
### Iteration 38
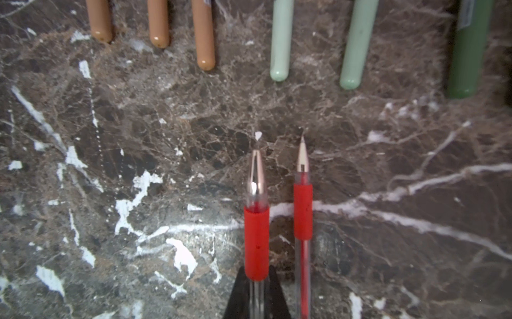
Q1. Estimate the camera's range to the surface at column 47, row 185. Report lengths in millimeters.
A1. Roughly 128mm

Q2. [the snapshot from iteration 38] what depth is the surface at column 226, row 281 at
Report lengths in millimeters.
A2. Roughly 119mm


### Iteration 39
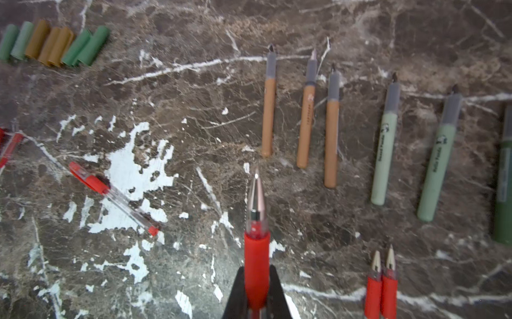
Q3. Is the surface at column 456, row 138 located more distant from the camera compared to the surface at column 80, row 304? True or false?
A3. False

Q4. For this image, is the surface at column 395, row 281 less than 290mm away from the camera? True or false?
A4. True

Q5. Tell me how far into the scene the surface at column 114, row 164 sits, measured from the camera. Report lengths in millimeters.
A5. Roughly 227mm


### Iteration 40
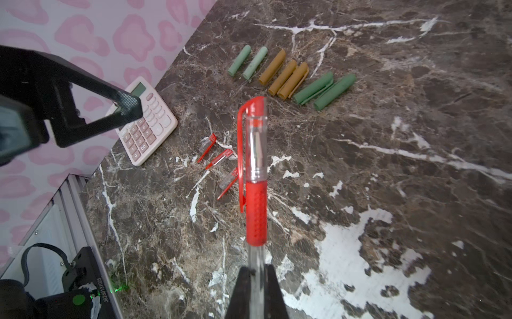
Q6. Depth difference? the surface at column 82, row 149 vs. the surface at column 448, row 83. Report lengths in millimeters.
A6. Roughly 253mm

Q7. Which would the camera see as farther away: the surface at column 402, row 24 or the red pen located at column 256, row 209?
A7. The surface at column 402, row 24

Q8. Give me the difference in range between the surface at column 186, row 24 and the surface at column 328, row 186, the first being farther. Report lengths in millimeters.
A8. Roughly 270mm

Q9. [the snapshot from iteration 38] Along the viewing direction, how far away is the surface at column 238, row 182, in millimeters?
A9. Roughly 113mm


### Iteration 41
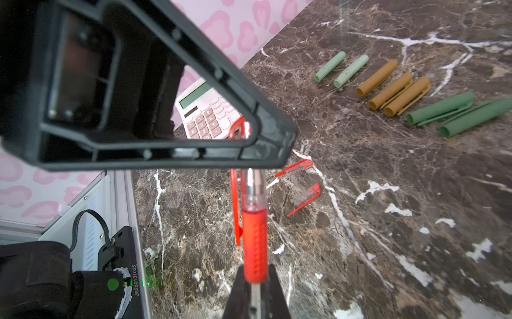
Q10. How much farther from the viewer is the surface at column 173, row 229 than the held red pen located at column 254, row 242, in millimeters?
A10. Roughly 211mm

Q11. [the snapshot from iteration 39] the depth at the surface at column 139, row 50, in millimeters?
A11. Roughly 251mm

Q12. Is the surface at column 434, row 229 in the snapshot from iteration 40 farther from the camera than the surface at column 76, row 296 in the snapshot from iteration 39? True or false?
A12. False

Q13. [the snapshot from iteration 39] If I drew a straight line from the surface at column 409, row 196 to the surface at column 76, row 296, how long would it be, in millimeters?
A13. Roughly 371mm

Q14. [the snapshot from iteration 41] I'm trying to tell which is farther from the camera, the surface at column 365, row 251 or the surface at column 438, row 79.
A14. The surface at column 438, row 79

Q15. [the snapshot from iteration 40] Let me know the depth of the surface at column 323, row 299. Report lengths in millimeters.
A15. Roughly 182mm

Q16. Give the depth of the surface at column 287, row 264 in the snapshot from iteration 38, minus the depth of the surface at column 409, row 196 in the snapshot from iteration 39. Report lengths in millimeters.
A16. -51mm

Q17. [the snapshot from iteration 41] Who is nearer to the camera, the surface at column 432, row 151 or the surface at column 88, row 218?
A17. The surface at column 432, row 151

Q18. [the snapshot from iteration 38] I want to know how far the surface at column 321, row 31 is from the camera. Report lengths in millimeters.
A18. Roughly 101mm

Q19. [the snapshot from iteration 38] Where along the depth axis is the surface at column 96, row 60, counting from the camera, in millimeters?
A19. Roughly 117mm

